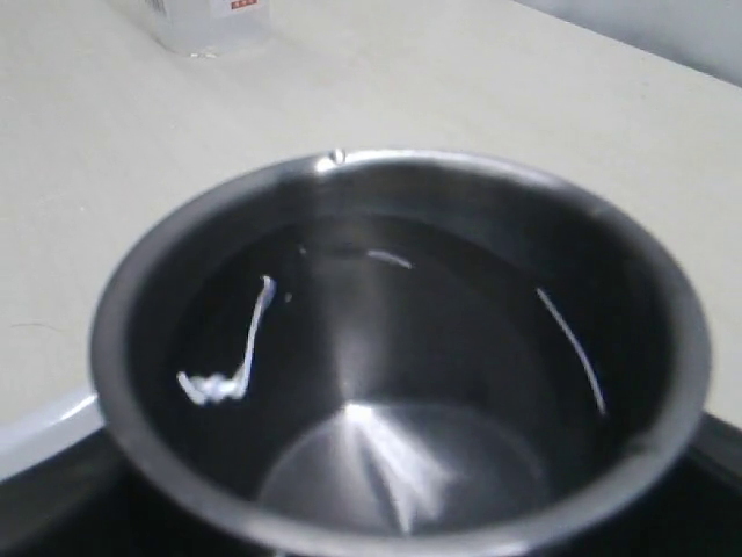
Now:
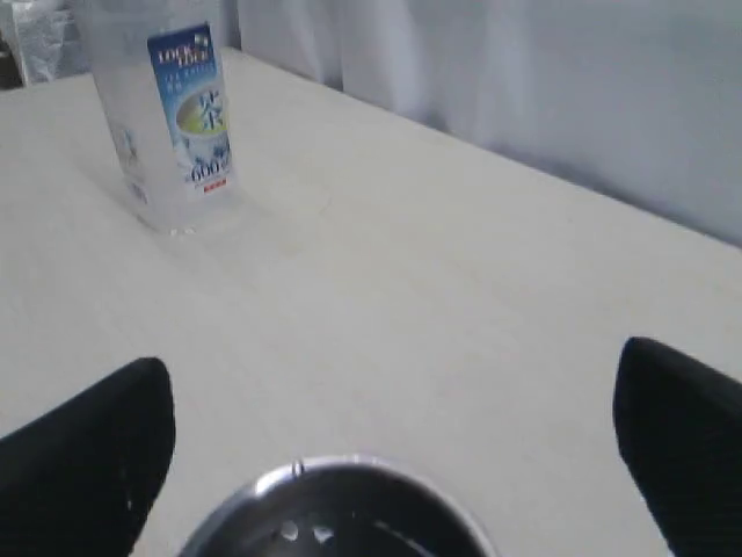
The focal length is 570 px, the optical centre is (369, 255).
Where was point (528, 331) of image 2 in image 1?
[592, 184]
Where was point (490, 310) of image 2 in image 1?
[550, 161]
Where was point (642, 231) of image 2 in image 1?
[725, 105]
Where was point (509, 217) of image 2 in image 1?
[573, 79]
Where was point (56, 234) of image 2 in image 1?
[62, 45]
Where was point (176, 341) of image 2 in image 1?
[191, 153]
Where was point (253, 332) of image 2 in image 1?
[278, 154]
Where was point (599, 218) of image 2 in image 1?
[676, 89]
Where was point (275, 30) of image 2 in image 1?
out of view
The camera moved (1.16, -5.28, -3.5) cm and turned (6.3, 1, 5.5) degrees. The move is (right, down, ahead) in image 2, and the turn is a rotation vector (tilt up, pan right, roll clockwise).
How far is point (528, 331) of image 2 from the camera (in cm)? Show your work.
Match in image 1: (592, 184)
Lens distortion: small
With the camera's turn undone = (592, 184) rotated by (-6.3, -1, -5.5) degrees = (574, 227)
Parallax in y = 227 - 331 = -104 px
Pixels from centre = 227 - 255 = -28 px
Depth = (focal length * move down - pixels from centre * move ahead) / parallax = (570 * (-5.28) - (-28) * (-3.5)) / (-104) = (-3009.6 - 98) / (-104) = -3107.6 / (-104) = 29.9 cm
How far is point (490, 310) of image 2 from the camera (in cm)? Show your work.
Match in image 1: (550, 161)
Lens distortion: small
With the camera's turn undone = (550, 161) rotated by (-6.3, -1, -5.5) degrees = (530, 209)
Parallax in y = 209 - 310 = -101 px
Pixels from centre = 209 - 255 = -46 px
Depth = (focal length * move down - pixels from centre * move ahead) / parallax = (570 * (-5.28) - (-46) * (-3.5)) / (-101) = (-3009.6 - 161) / (-101) = -3170.6 / (-101) = 31.4 cm
